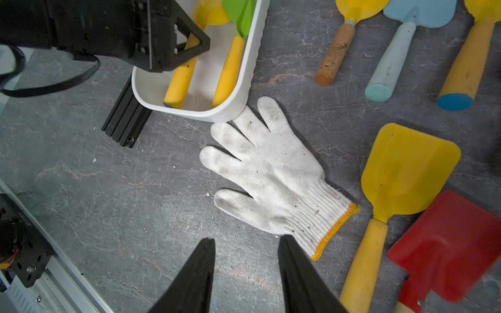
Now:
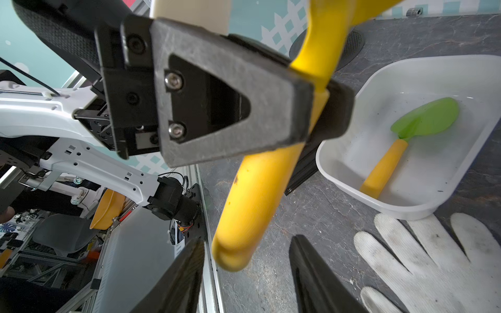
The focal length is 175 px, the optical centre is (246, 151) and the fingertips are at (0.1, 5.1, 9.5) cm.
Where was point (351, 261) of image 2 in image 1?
[204, 177]
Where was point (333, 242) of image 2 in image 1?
[187, 170]
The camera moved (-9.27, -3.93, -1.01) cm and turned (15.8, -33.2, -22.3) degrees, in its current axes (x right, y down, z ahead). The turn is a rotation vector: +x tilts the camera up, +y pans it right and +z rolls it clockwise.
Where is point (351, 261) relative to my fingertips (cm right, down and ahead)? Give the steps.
Match in image 1: (204, 177)
Lens distortion: small
Without the rotation = (204, 177) rotated by (-15.8, 33.2, 22.3) degrees = (289, 232)
Parallax in x = 289 − 351 = -62 px
Pixels from centre = 289 − 246 = 43 px
Depth = (focal length × move right − pixels from centre × move ahead) ÷ parallax = (175 × (-9.27) − 43 × (-1.01)) ÷ (-62) = (-1622.25 − (-43.43)) ÷ (-62) = -1578.82 ÷ (-62) = 25.5 cm
Right of the camera ≈ 15.3 cm
Down from the camera ≈ 14.9 cm
From the fingertips = (right, down, depth) − fingertips = (15.3, 14.9, 25.5) − (0.1, 5.1, 9.5) = (15.2, 9.8, 16.0) cm
If I closed now, would that point be between the fingertips? no
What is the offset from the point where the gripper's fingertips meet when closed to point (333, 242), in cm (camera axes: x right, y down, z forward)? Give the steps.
Match in image 1: (187, 170)
Lens distortion: small
Without the rotation = (187, 170) rotated by (-15.8, 33.2, 22.3) degrees = (276, 215)
Parallax in x = 276 − 333 = -57 px
Pixels from centre = 276 − 246 = 30 px
Depth = (focal length × move right − pixels from centre × move ahead) ÷ parallax = (175 × (-9.27) − 30 × (-1.01)) ÷ (-57) = (-1622.25 − (-30.3)) ÷ (-57) = -1591.95 ÷ (-57) = 27.9 cm
Right of the camera ≈ 13.8 cm
Down from the camera ≈ 13.6 cm
From the fingertips = (right, down, depth) − fingertips = (13.8, 13.6, 27.9) − (0.1, 5.1, 9.5) = (13.7, 8.5, 18.4) cm
If I closed now, would that point be between the fingertips? no
